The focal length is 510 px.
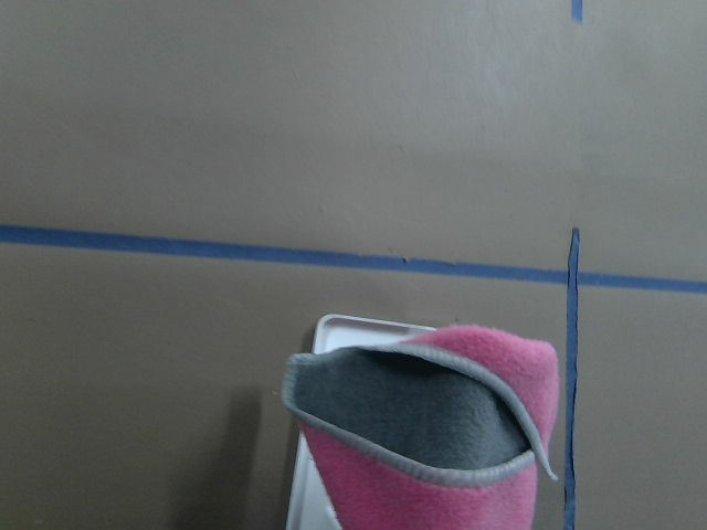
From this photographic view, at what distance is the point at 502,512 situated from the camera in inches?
8.34

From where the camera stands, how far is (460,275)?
1.182 feet

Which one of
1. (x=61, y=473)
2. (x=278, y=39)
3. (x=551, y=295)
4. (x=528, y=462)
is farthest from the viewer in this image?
(x=551, y=295)

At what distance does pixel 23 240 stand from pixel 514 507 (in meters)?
0.286

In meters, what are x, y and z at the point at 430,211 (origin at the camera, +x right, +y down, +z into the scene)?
(0.053, -0.039, 0.357)

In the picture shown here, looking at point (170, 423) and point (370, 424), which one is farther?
point (170, 423)

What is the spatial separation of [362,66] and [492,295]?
18.3cm

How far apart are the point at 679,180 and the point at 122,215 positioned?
425mm

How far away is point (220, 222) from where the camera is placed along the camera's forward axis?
1.039 ft

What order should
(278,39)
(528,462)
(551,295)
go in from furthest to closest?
(551,295), (278,39), (528,462)

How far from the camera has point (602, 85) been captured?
0.407m

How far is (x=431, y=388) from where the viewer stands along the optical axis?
0.701 feet

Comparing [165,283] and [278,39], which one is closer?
[165,283]

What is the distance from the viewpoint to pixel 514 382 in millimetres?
205

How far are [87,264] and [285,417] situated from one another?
148 mm

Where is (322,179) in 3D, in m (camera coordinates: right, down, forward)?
(-0.021, -0.058, 0.337)

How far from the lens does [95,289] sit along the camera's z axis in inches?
11.58

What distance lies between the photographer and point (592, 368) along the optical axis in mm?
387

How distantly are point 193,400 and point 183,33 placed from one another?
0.225 metres

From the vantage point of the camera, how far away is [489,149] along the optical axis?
14.72 inches

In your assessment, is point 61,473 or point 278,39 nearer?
point 61,473

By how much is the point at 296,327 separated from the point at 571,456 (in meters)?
0.226

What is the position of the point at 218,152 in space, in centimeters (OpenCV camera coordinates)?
(-8.4, -7.1, 31.9)
